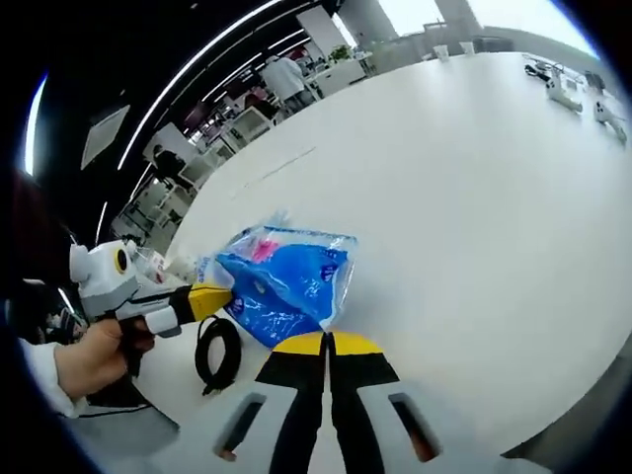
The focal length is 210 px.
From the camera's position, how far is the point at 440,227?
188mm

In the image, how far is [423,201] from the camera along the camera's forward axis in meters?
0.217

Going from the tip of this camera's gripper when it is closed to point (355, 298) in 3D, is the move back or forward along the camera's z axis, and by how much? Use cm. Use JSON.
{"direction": "forward", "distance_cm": 6.5}

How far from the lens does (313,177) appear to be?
0.376 meters

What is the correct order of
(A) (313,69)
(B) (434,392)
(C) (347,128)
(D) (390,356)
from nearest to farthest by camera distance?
(B) (434,392)
(D) (390,356)
(C) (347,128)
(A) (313,69)

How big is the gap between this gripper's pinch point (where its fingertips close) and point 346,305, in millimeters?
67

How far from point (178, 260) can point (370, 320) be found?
1.150 ft

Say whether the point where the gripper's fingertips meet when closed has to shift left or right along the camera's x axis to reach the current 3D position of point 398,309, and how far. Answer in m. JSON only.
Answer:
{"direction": "right", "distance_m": 0.052}

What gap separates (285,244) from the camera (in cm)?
15.5

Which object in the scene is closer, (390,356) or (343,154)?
(390,356)

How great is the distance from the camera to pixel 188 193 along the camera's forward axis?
10.981ft

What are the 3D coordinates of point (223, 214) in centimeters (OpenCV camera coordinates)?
(-27.4, -7.1, 51.5)

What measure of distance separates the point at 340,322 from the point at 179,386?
1.063 feet

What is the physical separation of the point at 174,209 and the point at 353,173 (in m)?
4.642

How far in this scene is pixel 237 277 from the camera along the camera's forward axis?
0.168 metres

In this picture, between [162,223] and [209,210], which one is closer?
[209,210]

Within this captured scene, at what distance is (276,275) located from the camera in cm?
14.0

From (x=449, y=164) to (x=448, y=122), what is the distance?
0.433ft

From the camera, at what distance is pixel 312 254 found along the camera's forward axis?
13.8 centimetres

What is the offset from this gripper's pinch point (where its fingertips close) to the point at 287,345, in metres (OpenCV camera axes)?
(-0.029, -0.005, -0.036)

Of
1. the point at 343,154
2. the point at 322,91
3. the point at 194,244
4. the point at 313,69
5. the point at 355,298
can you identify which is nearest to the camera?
the point at 355,298

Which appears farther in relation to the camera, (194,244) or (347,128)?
(194,244)

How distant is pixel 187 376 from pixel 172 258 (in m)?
0.246

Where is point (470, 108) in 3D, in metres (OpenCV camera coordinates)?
(0.288, -0.263, 0.272)

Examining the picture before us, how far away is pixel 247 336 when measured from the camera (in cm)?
22.8

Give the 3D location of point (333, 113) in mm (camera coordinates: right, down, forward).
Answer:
(28, -421, 593)

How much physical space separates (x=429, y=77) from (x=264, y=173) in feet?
2.066
